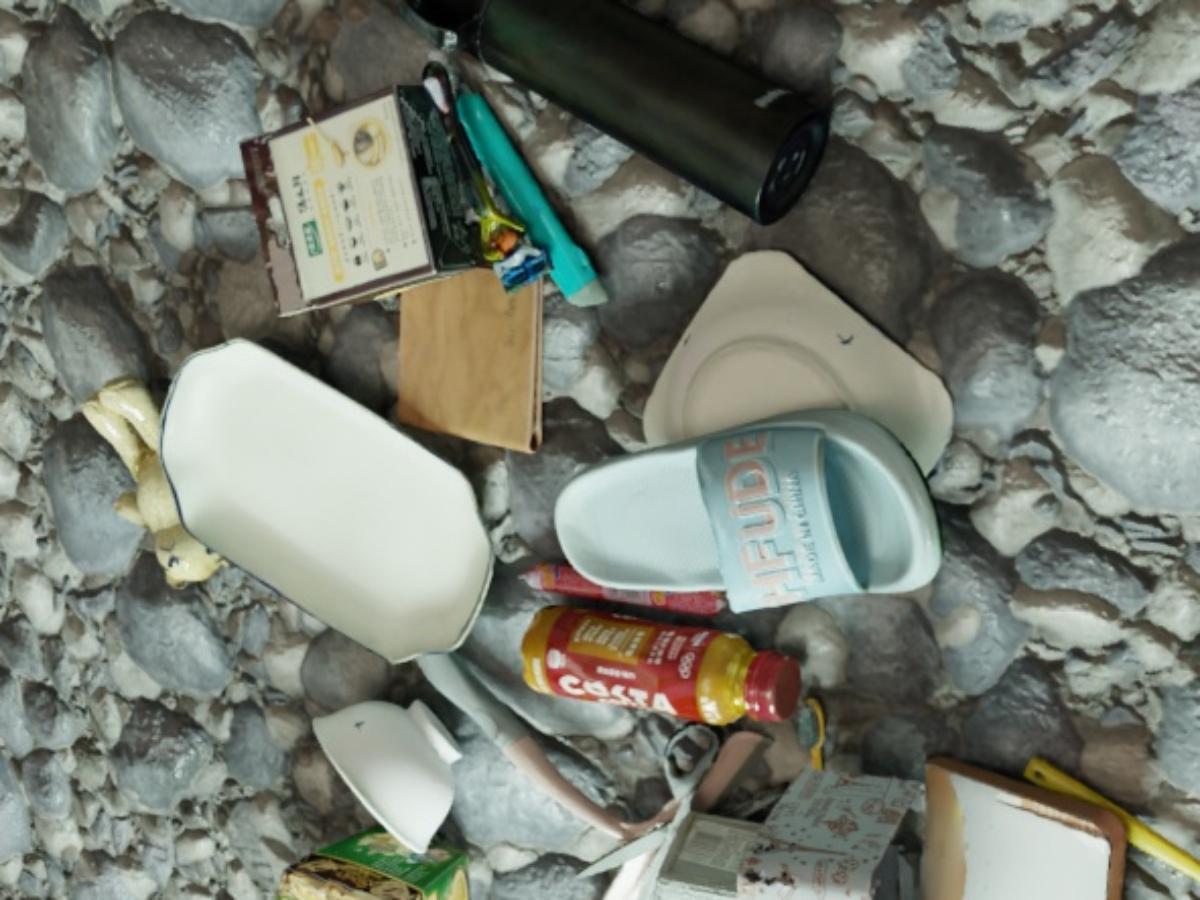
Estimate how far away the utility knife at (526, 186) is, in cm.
110.6
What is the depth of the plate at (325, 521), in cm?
124.3
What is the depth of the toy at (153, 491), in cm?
131.2
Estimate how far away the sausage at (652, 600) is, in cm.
116.3
